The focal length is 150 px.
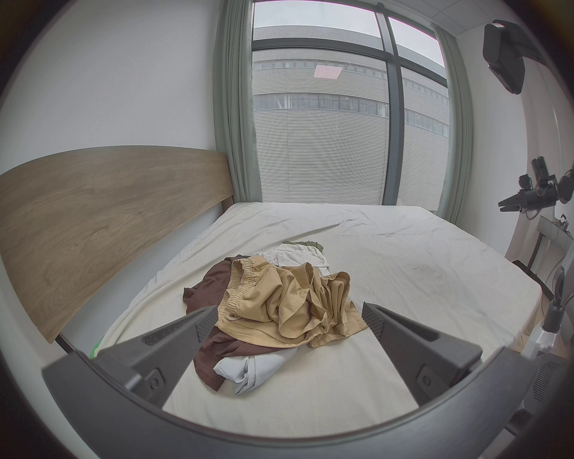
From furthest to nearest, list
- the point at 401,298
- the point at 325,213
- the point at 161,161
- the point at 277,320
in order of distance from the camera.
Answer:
the point at 325,213 > the point at 161,161 > the point at 401,298 > the point at 277,320

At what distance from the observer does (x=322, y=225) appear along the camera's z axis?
2.920 feet

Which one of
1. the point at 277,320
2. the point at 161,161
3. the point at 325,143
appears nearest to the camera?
the point at 277,320

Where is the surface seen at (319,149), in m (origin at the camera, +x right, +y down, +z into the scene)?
(0.309, -0.765, 1.360)

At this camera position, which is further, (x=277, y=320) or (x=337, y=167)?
(x=337, y=167)

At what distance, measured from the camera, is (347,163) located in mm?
1404

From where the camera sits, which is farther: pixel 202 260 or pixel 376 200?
pixel 376 200

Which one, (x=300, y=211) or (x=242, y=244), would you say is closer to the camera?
(x=242, y=244)

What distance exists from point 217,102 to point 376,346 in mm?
1758

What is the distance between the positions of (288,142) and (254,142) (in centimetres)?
33.8

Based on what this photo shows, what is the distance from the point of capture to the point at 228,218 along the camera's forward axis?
1.007 m

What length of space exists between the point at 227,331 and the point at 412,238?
95.6cm

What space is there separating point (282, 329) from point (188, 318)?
0.256m

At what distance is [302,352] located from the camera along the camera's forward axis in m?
0.278

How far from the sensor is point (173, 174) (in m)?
0.617

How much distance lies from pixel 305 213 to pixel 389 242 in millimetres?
600

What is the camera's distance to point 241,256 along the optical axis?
0.567 meters

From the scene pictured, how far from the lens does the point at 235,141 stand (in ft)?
3.811

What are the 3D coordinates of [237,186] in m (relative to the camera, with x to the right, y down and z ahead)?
(-0.449, -0.396, 1.352)

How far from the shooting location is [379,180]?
1.458 meters

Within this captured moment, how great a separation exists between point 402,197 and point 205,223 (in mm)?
1880

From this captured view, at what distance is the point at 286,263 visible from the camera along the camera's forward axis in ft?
1.684

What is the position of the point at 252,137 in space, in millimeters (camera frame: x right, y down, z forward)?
(-288, -779, 1170)
